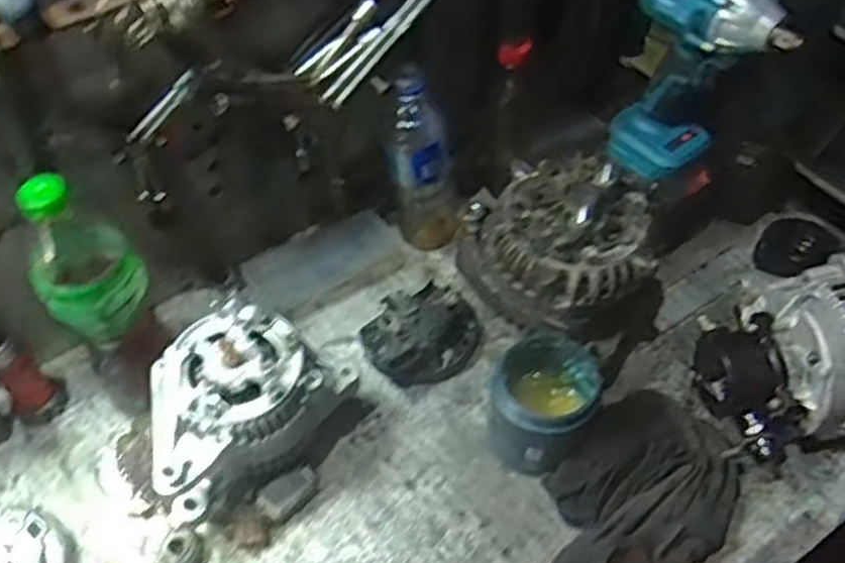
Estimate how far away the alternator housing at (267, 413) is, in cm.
67.4
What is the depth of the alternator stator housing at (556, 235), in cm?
70.0
